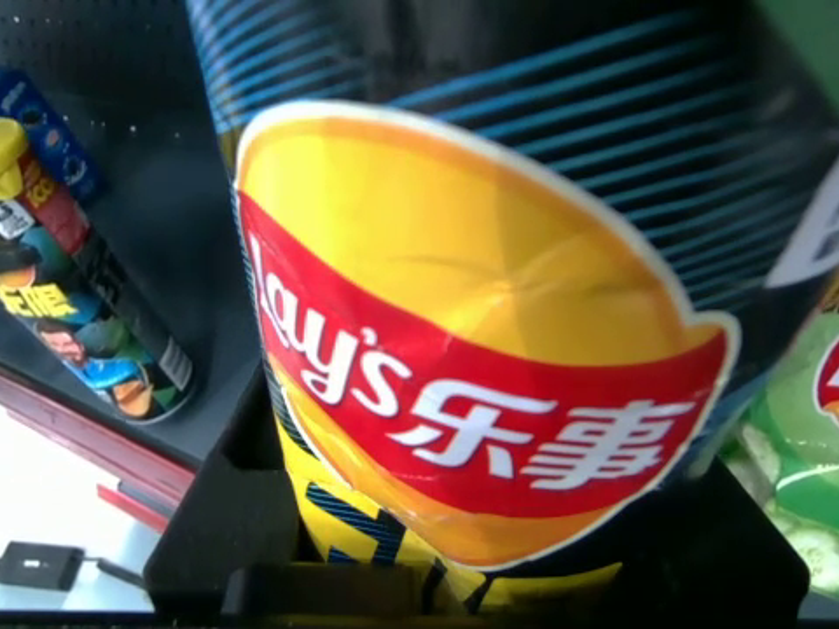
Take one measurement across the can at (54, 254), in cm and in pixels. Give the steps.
Physical span: about 6.7 cm
Edges: (6, 308), (86, 220)
Span in pixels = sqrt((86 - 6)^2 + (308 - 220)^2) = 119 px
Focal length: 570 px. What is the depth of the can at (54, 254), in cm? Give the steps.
Depth = focal length * physical span / span in pixels = 570 * 6.7 / 119 = 32.1 cm
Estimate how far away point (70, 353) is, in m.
0.352
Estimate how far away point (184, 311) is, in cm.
47.8
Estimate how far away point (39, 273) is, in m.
0.310
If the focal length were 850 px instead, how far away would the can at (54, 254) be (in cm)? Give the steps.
Depth = focal length * physical span / span in pixels = 850 * 6.7 / 119 = 47.9 cm
